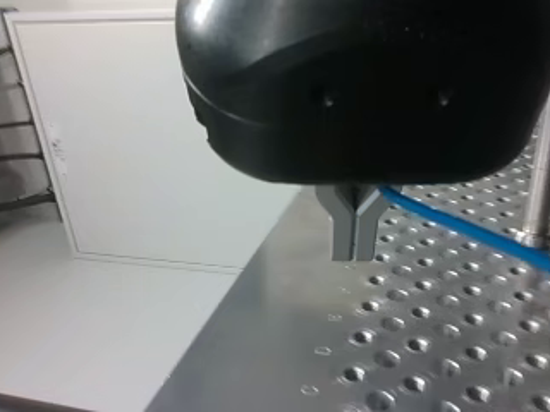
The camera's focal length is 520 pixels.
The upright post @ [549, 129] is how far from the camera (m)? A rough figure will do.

Approx. 0.2 m.

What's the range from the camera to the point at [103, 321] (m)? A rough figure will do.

Approx. 1.3 m.

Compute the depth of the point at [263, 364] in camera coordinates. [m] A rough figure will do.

Approx. 0.2 m.

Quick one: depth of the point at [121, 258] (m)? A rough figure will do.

Approx. 1.6 m.

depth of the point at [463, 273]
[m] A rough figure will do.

Approx. 0.2 m.

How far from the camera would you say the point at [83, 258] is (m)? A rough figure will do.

Approx. 1.6 m.

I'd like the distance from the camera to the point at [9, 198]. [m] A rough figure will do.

Approx. 1.9 m.

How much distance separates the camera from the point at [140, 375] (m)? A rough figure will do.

Approx. 1.1 m.

